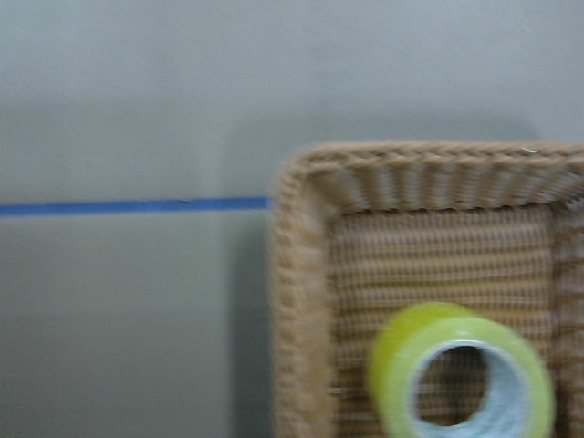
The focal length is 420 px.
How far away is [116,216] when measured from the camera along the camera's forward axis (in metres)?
0.325

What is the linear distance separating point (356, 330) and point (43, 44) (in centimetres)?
32.6

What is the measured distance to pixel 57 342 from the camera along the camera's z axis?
0.328m

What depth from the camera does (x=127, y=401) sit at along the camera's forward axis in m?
0.324

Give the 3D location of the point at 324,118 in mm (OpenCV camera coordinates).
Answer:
(25, -80, 328)

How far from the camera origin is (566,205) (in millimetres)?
311

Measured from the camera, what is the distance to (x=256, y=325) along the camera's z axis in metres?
0.320

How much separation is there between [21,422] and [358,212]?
1.013ft

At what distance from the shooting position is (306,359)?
0.275 m

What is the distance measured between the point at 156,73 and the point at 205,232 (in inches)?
5.07

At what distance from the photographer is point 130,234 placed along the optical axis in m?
0.324

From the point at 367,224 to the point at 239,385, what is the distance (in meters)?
0.155

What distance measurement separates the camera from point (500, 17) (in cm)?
32.9

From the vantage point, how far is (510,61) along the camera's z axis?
1.082 ft

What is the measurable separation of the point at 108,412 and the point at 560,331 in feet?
1.139

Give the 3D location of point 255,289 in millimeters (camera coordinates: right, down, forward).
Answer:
(-28, 51, 320)

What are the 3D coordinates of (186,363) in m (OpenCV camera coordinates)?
(-0.080, 0.107, 0.320)

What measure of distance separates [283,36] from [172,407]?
0.970 ft
